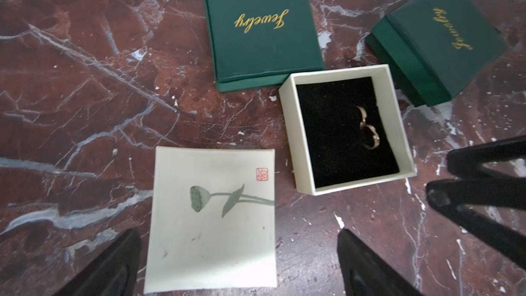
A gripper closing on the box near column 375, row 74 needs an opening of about 0.09 m.
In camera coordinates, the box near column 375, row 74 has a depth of 0.17 m.
